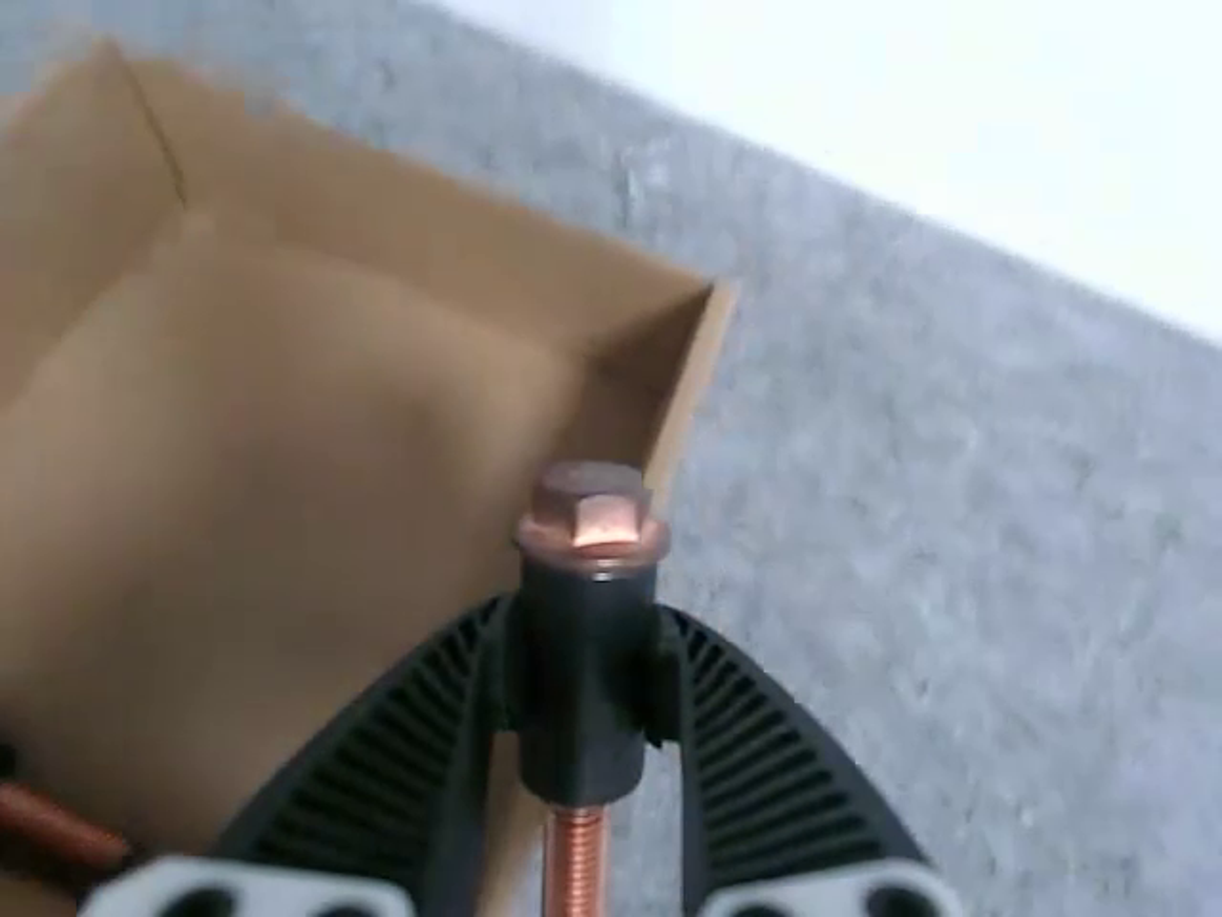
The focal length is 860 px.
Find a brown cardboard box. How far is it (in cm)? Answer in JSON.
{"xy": [298, 362], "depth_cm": 21.5}
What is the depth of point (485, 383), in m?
0.221
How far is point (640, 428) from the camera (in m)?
0.222
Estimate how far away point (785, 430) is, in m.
0.231
